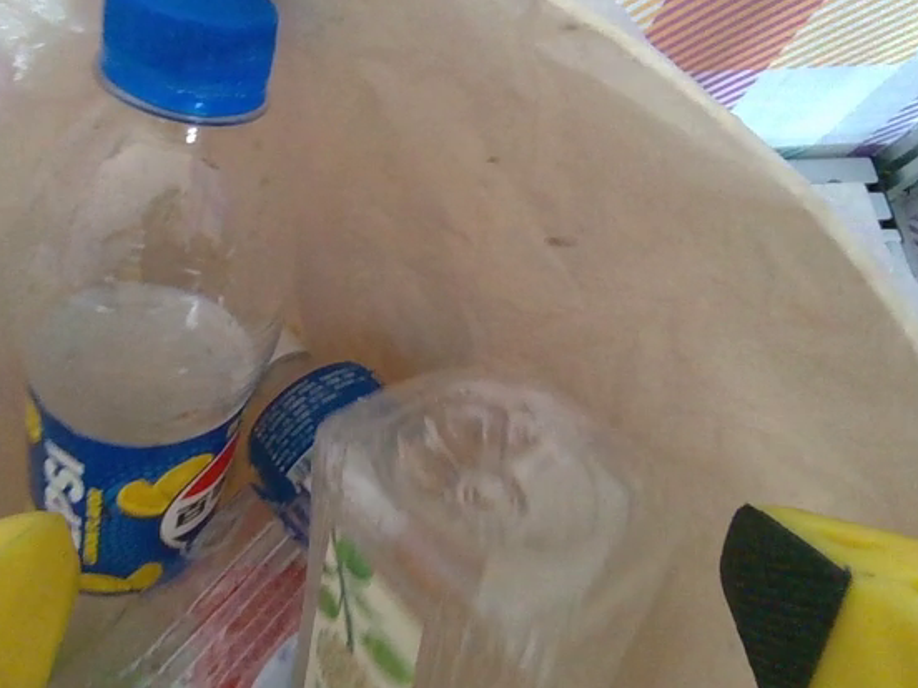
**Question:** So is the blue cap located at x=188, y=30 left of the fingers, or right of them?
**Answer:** Left for the blue cap located at x=188, y=30.

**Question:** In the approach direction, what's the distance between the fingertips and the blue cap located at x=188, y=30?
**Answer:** Still 45 millimeters.

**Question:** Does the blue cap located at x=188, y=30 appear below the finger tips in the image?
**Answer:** No.

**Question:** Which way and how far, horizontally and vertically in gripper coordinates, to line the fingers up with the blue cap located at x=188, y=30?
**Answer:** The gripper should go 34 millimeters left and 65 millimeters up.

